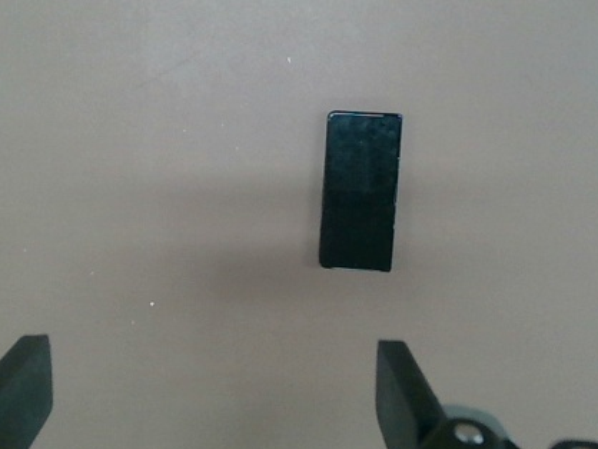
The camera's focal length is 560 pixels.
How far is it from the fingertips to the slim black phone located at (361, 140) in millimetres? Leave out the unit.
403
